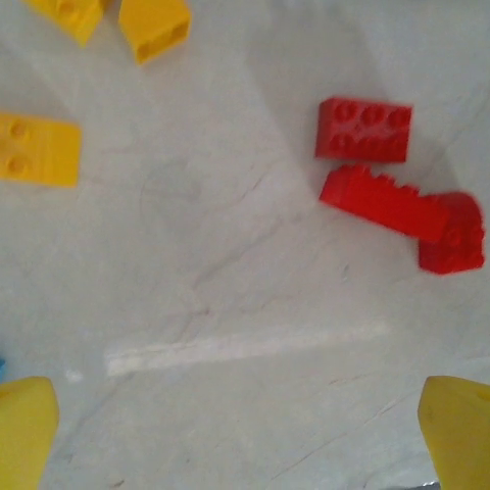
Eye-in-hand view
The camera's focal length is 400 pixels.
Q1. Quick check: is the flat two-by-three brick near x=364, y=130 more than 11 centimeters away from the fingertips on the gripper, as the crow flies?
(1) No
(2) Yes
A1. 2

Q2. Quick one: is the long brick near x=384, y=201 right or left of the gripper in the frame?
(1) left
(2) right
A2. 2

